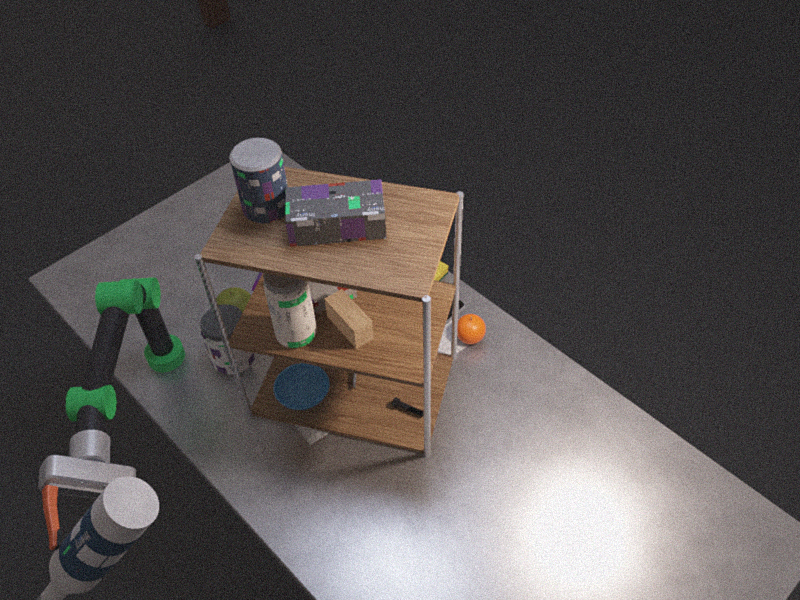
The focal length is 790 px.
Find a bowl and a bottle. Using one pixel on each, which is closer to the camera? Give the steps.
Bowl: pixel (301, 386), depth ≈ 149.6 cm
Bottle: pixel (101, 537), depth ≈ 101.9 cm
Compare the depths: 101.9 < 149.6
Closer to the camera: bottle
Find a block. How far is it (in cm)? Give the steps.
Position in the image: (349, 318)
Edges: (329, 296), (369, 340)
Size in the image = sqrt((369 - 329)^2 + (340 - 296)^2) = 59 px
True size ≈ 10.0 cm
Distance from the camera = focal length * true size / size in the image = 790 * 10.0 / 59 = 133.9 cm
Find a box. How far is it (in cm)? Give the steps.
Position in the image: (335, 213)
Edges: (285, 217), (384, 209)
Size in the image = sqrt((384 - 285)^2 + (217 - 209)^2) = 99 px
True size ≈ 14.2 cm
Distance from the camera = focal length * true size / size in the image = 790 * 14.2 / 99 = 113.3 cm
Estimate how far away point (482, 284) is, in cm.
252.0
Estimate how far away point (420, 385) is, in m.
1.248
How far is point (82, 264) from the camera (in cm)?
174.0
